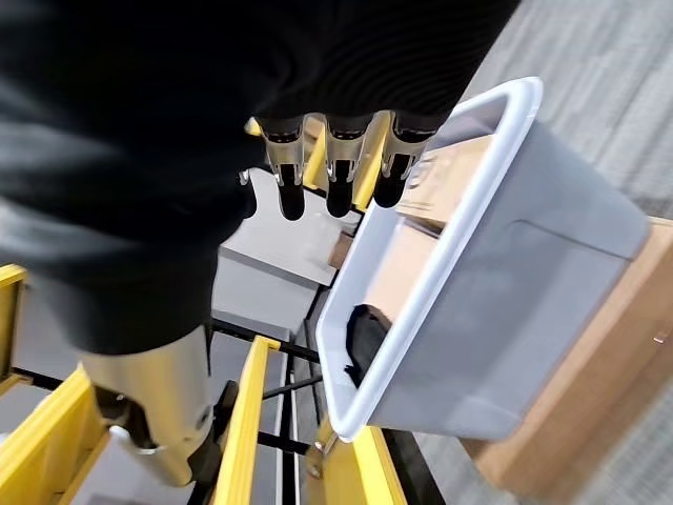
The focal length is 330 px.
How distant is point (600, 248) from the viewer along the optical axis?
38.8cm

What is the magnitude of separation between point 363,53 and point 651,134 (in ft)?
2.43

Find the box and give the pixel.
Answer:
(494, 317)

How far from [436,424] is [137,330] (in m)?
0.44

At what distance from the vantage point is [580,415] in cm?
43.6

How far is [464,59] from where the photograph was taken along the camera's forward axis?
76mm

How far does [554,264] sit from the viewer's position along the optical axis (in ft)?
1.26

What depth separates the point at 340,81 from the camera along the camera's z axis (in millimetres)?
78

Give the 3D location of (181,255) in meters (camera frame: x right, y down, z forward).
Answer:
(-0.028, -0.003, 0.066)

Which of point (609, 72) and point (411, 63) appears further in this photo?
point (609, 72)

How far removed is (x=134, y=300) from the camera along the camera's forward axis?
6.9 centimetres

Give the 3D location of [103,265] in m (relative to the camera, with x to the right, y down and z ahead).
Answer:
(-0.039, -0.001, 0.060)

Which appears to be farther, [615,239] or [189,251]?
[615,239]

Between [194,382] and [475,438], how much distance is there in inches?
18.86

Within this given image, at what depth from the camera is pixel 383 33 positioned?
2.64 inches

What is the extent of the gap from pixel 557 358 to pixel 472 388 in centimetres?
12.3

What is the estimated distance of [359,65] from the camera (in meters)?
0.07

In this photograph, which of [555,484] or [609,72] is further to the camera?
[609,72]
